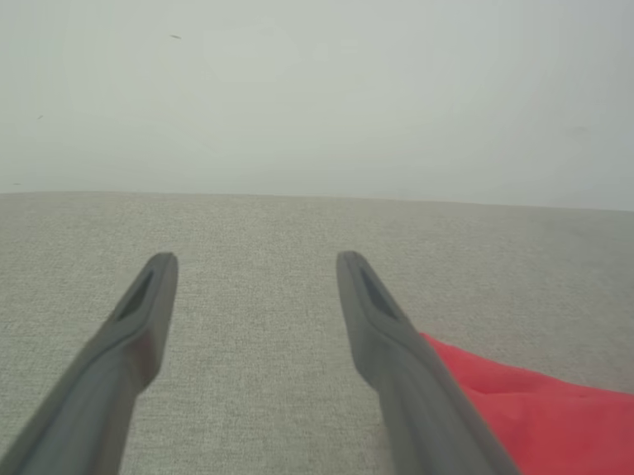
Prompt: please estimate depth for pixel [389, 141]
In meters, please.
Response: 0.662 m.

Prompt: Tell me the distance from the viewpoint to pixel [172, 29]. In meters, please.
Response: 0.534 m.

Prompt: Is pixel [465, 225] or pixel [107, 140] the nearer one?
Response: Pixel [465, 225].

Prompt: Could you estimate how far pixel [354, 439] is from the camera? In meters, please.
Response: 0.223 m.

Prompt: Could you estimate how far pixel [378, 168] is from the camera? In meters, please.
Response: 0.685 m.

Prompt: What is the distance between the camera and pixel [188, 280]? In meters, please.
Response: 0.317 m.

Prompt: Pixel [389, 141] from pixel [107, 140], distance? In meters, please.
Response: 0.443 m.

